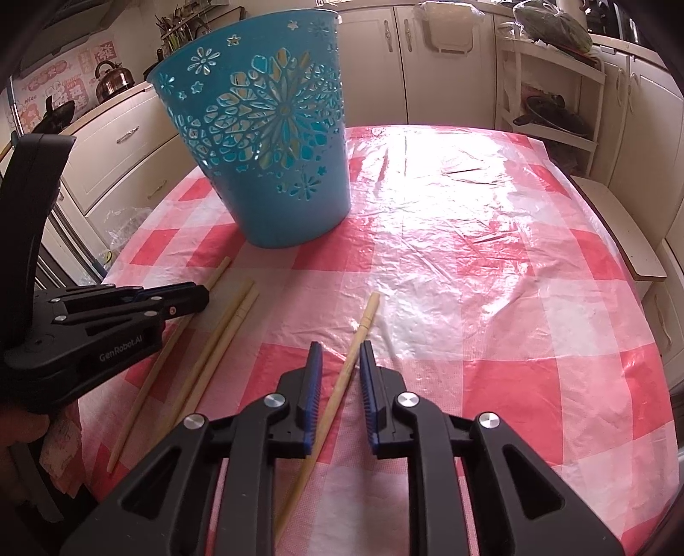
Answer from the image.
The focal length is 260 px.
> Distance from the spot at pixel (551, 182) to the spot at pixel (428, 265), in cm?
20.2
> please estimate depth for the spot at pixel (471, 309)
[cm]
13.5
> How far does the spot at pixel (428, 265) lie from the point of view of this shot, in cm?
16.2
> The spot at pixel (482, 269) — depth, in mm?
151
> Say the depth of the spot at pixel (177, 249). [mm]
229
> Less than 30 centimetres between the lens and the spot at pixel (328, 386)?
yes
